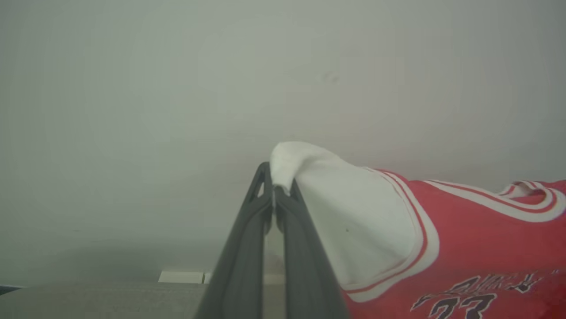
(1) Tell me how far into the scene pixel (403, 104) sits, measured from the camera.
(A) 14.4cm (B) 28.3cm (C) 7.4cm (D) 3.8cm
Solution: B
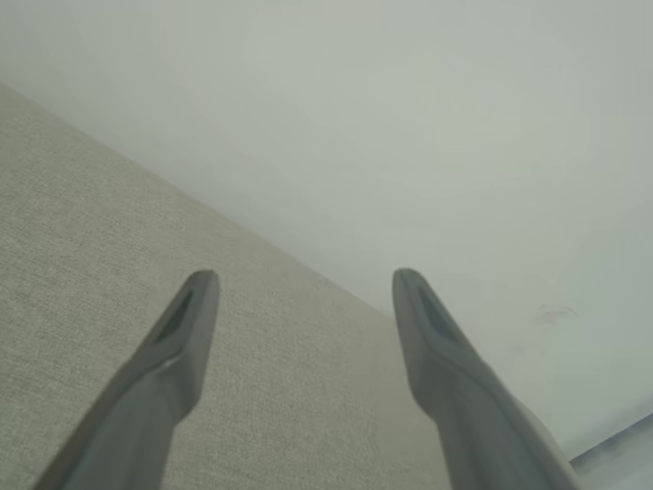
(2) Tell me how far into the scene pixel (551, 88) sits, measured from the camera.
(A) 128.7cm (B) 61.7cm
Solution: B
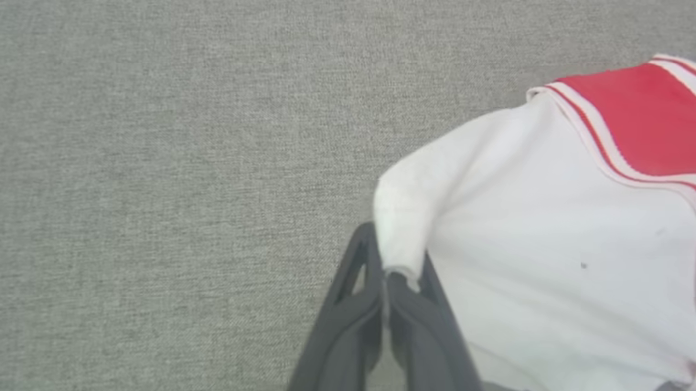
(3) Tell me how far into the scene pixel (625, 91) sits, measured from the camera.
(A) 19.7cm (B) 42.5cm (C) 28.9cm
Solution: A
